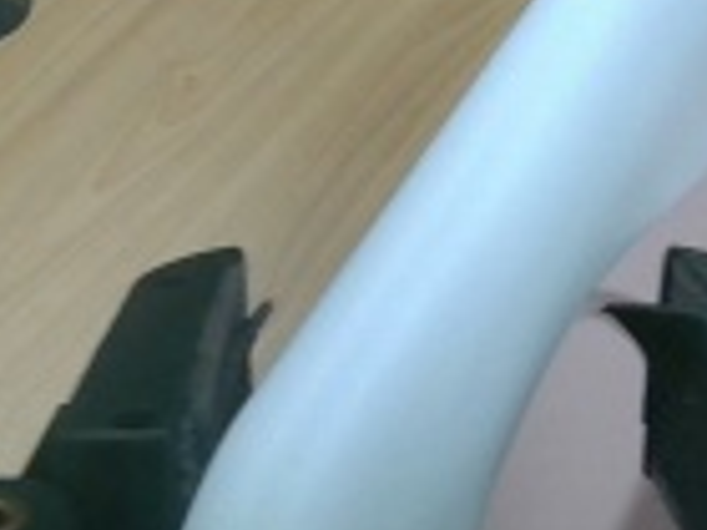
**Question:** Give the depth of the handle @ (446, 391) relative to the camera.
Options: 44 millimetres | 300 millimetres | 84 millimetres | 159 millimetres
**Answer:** 84 millimetres

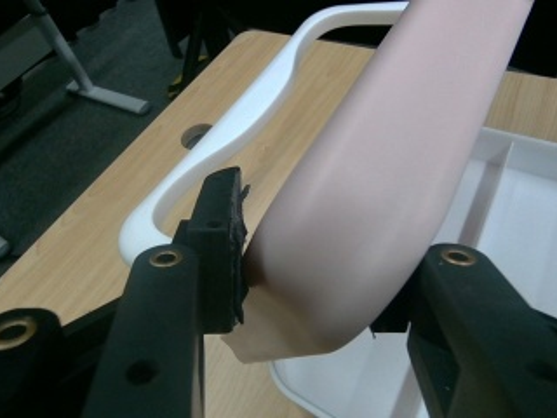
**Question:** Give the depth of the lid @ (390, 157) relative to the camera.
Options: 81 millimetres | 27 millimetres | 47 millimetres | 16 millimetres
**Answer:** 81 millimetres

